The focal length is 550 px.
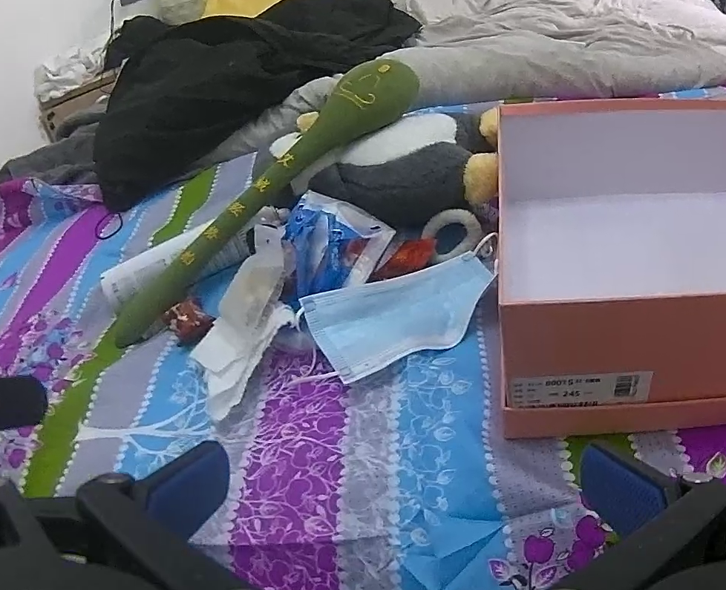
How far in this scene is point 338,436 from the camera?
39.6 cm

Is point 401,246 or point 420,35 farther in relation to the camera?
point 420,35

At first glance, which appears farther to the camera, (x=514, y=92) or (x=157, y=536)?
(x=514, y=92)

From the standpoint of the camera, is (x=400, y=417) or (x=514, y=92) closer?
(x=400, y=417)

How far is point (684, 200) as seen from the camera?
539 mm

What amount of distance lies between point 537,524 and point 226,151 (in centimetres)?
71.1

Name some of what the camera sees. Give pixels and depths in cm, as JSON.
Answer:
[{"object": "orange box", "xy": [694, 331], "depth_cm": 28.0}]

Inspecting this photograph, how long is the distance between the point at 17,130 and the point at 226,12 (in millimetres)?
861

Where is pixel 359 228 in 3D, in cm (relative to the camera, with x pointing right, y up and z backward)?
(-0.3, 5.9, -48.9)

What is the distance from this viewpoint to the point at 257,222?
60.7 centimetres

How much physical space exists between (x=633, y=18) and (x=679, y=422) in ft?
3.185

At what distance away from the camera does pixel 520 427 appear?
353 mm

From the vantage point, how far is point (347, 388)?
433 mm

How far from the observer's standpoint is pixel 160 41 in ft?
2.813

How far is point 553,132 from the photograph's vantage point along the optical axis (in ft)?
1.797

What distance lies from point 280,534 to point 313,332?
6.64 inches

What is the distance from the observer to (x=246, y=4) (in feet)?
5.690

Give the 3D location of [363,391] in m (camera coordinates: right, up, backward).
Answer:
(0.000, -0.075, -0.424)
